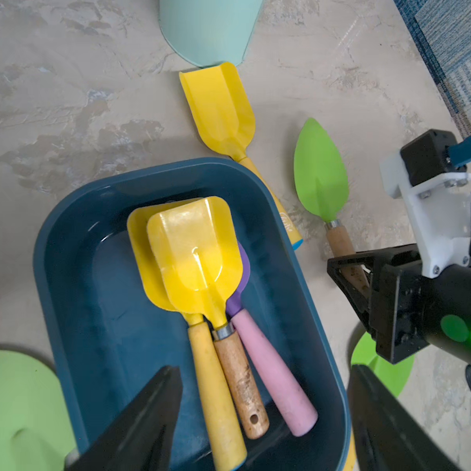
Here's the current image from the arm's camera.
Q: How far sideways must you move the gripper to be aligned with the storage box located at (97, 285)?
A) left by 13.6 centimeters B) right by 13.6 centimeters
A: A)
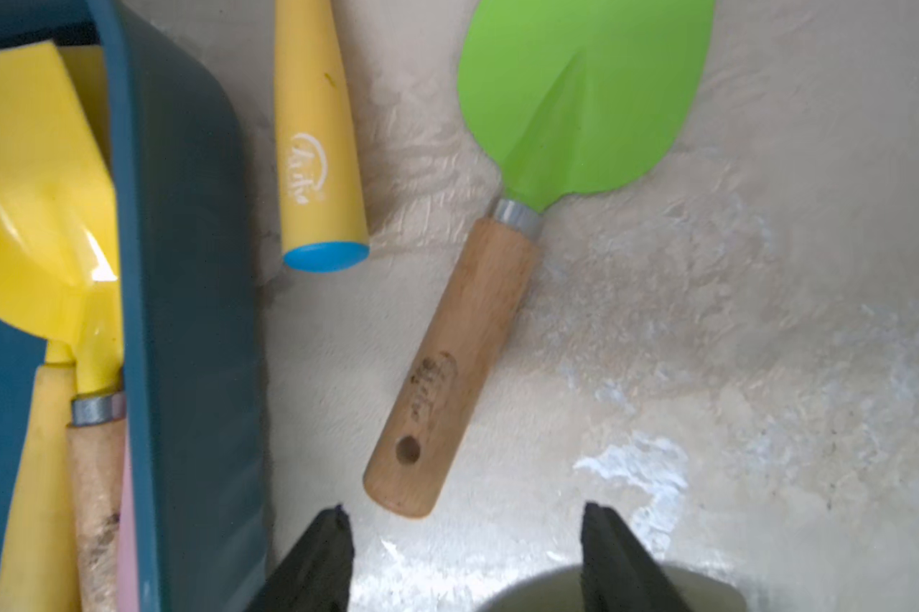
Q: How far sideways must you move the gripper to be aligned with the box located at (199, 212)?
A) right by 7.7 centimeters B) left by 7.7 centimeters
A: B)
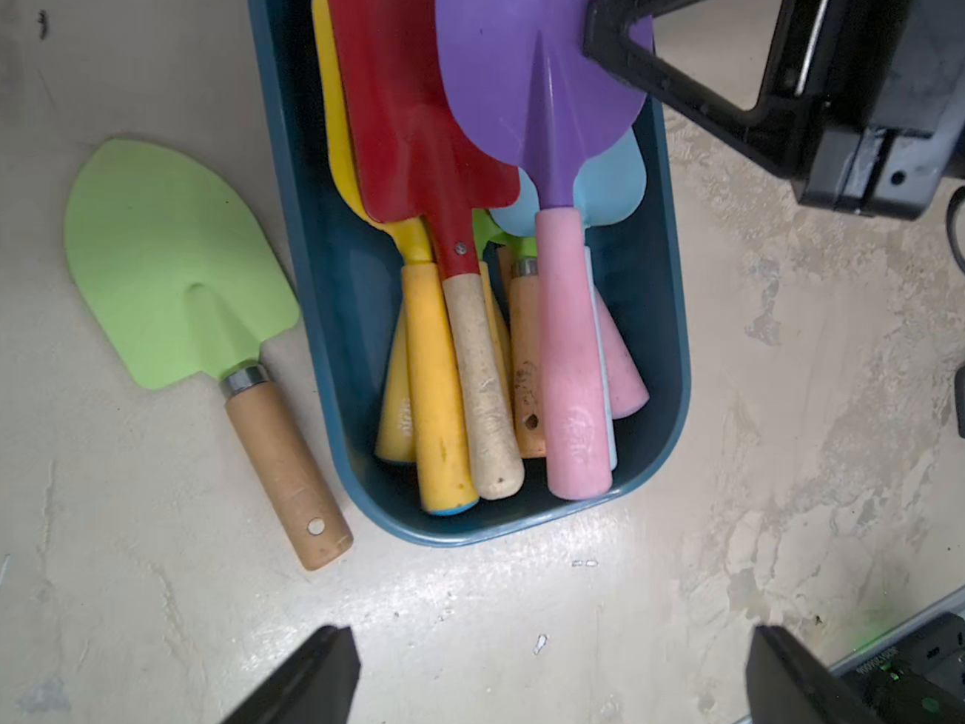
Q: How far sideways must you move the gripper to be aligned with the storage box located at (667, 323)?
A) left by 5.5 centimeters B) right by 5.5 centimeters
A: B)
